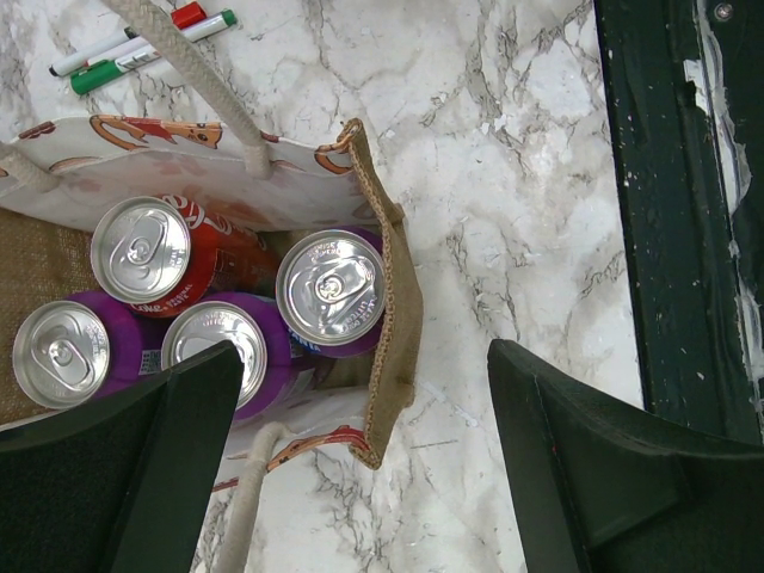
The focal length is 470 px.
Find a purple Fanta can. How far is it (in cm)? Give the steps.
Position in the image: (330, 281)
Opposite edges: (330, 229), (330, 356)
Apparent size = 356 - 229 = 127 px
Real size ≈ 6.0 cm
Depth = focal length × real size / apparent size = 470 × 6.0 / 127 = 22.2 cm
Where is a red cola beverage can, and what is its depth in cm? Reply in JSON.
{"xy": [162, 253], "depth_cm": 22.9}
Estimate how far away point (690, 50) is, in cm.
31.5
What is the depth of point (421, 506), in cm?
31.5
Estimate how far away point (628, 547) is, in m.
0.068
